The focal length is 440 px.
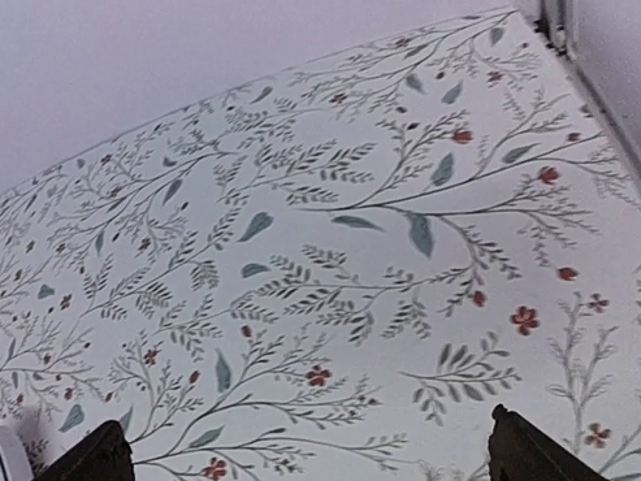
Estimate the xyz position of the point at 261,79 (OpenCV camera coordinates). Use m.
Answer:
(-0.063, -0.173, 0.454)

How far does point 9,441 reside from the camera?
0.277 metres

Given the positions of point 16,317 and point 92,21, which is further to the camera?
point 16,317

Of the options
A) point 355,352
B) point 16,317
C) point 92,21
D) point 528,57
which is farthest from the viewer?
point 16,317

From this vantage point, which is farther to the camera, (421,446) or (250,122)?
(250,122)

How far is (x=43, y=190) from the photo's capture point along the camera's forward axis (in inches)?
20.66

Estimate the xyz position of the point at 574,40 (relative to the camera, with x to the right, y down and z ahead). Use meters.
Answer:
(0.250, -0.191, 0.355)

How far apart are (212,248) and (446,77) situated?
24.6 cm

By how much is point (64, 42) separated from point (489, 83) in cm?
43.4

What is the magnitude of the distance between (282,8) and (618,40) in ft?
1.016

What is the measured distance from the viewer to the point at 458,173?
30.3cm

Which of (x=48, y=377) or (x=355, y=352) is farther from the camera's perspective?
(x=48, y=377)

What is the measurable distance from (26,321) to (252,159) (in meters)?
0.298

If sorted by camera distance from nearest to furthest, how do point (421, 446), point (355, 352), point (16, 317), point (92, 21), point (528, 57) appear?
1. point (421, 446)
2. point (355, 352)
3. point (528, 57)
4. point (92, 21)
5. point (16, 317)

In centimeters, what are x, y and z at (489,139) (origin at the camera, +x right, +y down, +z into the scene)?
(12.6, -7.4, 30.8)

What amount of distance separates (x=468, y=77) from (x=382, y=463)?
0.304m

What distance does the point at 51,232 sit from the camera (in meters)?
0.459

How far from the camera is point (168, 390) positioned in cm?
29.4

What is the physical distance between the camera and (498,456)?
0.092 meters

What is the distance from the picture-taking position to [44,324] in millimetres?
380

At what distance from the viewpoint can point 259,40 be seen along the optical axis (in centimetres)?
42.1

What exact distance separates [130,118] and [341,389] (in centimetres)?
41.7

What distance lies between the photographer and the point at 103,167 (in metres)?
0.488
